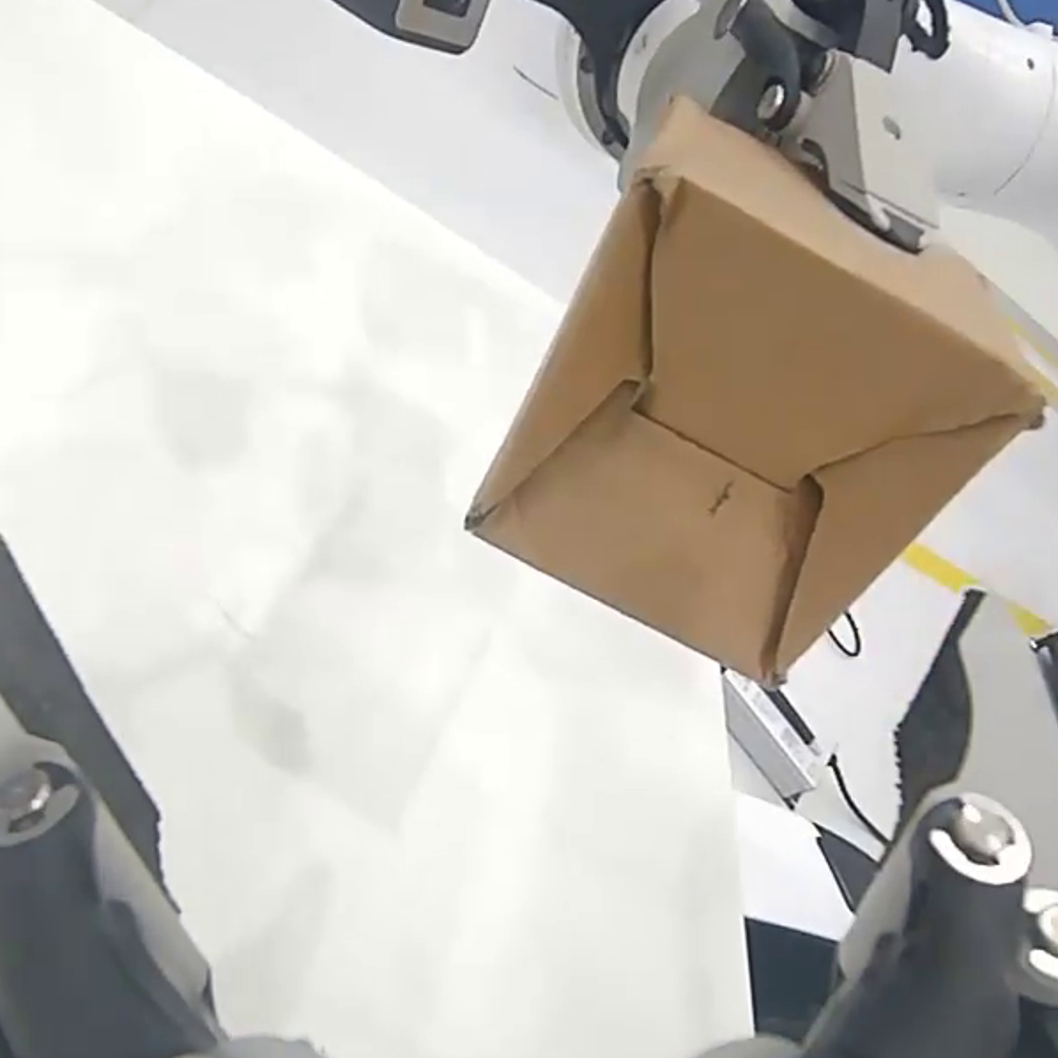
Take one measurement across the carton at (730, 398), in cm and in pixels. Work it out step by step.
Actual size ≈ 7.8 cm
Endpoints: (567, 312), (942, 511)
Size in pixels = sqrt((942 - 567)^2 + (511 - 312)^2) = 425 px
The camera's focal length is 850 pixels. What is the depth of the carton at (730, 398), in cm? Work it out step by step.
Distance from the camera = focal length * actual size / size in pixels = 850 * 7.8 / 425 = 15.6 cm
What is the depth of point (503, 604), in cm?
44.7
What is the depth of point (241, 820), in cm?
31.7
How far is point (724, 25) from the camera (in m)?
0.205
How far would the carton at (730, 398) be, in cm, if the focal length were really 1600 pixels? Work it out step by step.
Distance from the camera = focal length * actual size / size in pixels = 1600 * 7.8 / 425 = 29.4 cm
